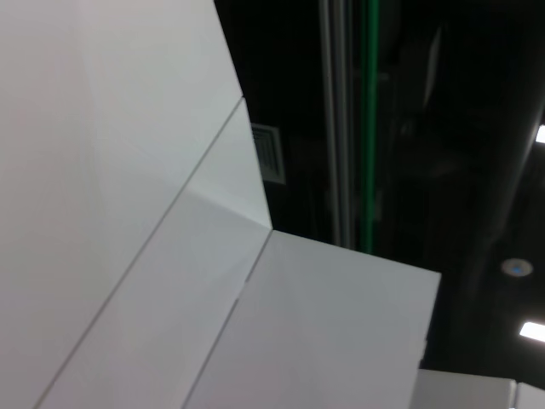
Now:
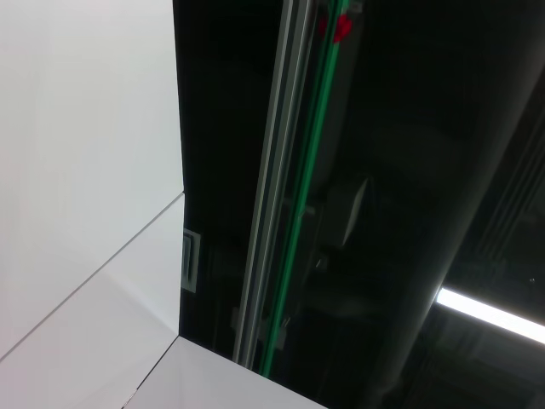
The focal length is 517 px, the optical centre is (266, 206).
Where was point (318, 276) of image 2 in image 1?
[403, 142]
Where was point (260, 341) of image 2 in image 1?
[357, 216]
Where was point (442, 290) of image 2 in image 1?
[541, 127]
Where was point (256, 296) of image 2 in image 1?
[345, 175]
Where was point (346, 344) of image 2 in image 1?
[445, 203]
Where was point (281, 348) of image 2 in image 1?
[379, 219]
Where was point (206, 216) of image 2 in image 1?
[278, 107]
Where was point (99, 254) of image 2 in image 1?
[178, 175]
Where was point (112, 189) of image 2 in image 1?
[173, 112]
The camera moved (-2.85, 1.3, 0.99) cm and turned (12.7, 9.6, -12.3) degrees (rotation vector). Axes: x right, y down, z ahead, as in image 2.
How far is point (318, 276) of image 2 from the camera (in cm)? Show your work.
Same point in image 1: (403, 142)
Lens distortion: small
Without the rotation = (403, 142) rotated by (-12.7, -9.6, 12.3) degrees = (312, 277)
Disparity in x = 312 - 318 = -6 px, too small to triangulate
Estimated depth ≈ 256.5 cm
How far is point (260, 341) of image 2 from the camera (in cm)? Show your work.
Same point in image 1: (357, 216)
Lens distortion: small
Without the rotation = (357, 216) rotated by (-12.7, -9.6, 12.3) degrees = (255, 342)
Disparity in x = 255 - 260 = -5 px, too small to triangulate
Estimated depth ≈ 297.3 cm
